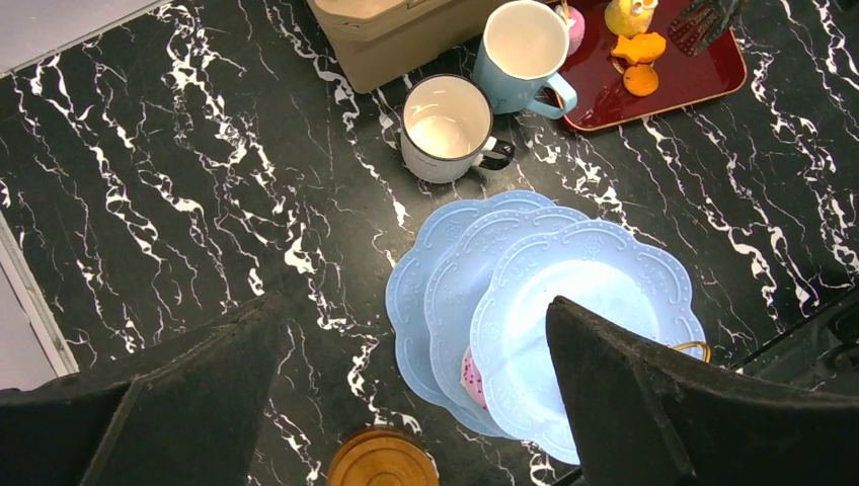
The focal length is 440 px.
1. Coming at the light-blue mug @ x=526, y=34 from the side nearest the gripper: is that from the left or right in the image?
left
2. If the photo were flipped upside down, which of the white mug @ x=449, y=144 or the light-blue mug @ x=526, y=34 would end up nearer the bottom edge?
the light-blue mug
